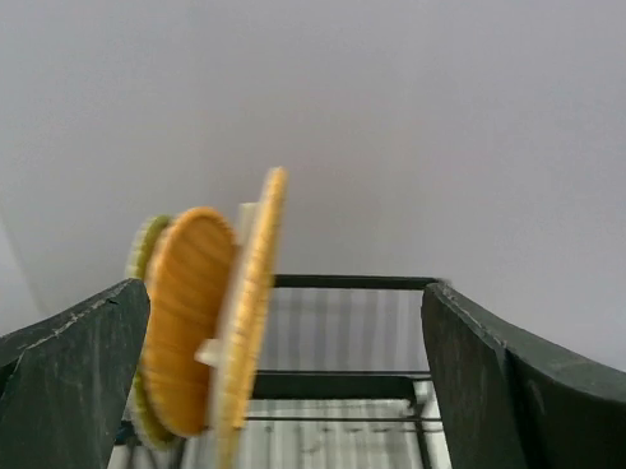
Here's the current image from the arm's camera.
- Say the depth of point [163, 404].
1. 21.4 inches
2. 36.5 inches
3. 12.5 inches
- 3. 12.5 inches
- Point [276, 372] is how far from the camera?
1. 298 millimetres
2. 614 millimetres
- 2. 614 millimetres
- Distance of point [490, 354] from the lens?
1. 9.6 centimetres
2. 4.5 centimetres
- 1. 9.6 centimetres
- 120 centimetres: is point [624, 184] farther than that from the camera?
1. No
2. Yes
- 1. No
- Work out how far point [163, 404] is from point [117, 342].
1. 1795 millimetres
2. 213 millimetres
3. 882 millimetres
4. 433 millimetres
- 2. 213 millimetres
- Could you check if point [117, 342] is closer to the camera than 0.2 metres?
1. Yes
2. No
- 1. Yes
